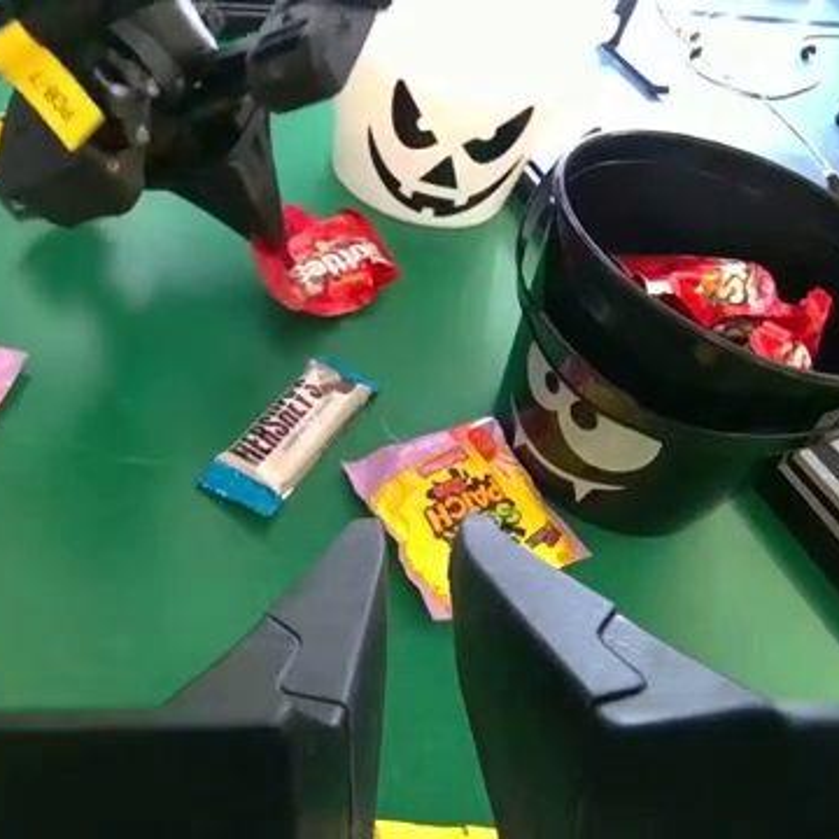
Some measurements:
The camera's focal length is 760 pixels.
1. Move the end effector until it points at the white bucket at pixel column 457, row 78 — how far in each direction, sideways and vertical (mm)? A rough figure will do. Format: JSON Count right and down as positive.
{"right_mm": 39, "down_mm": -83}
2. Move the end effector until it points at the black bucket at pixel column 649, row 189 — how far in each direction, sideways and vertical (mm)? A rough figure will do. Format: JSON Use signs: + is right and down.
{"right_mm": 118, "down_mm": -35}
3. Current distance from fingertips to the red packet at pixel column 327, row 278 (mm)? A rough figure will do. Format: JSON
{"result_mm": 275}
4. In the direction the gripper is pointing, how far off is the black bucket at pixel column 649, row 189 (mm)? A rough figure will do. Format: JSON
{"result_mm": 252}
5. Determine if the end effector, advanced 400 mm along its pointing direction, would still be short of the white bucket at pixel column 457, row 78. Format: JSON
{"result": false}
